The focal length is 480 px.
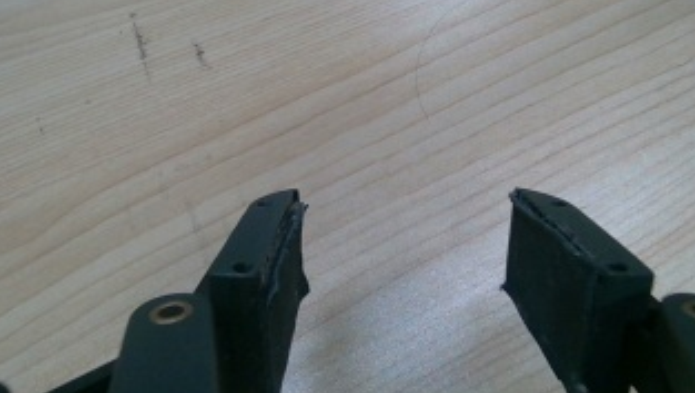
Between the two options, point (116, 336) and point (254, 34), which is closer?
point (116, 336)

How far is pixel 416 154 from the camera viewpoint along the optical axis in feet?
0.51

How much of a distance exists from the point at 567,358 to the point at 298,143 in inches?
4.26

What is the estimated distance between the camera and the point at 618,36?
16.8 cm

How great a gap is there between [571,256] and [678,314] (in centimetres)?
1.6

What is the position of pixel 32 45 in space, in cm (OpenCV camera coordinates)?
(-13.0, -6.2, 20.0)

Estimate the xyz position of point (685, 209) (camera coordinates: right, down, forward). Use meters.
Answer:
(0.096, 0.004, 0.135)

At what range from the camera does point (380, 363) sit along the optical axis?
0.409ft

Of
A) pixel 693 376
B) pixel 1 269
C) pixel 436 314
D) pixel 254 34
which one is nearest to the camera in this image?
pixel 693 376

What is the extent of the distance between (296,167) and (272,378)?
8.9cm

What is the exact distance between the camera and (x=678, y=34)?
0.17 metres

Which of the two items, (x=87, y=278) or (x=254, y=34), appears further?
(x=254, y=34)

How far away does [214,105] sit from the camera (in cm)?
17.3

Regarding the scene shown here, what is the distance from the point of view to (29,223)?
6.21 inches

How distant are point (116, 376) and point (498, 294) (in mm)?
100

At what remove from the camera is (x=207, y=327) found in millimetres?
66

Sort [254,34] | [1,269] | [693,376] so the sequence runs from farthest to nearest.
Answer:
[254,34], [1,269], [693,376]

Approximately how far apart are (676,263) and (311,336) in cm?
10.1

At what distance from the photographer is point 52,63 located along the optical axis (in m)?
0.19

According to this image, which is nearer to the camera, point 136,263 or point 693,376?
point 693,376

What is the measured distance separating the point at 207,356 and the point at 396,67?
5.30 inches

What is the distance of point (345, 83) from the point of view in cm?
17.2

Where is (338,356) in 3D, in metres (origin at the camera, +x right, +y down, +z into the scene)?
(-0.002, 0.042, 0.127)
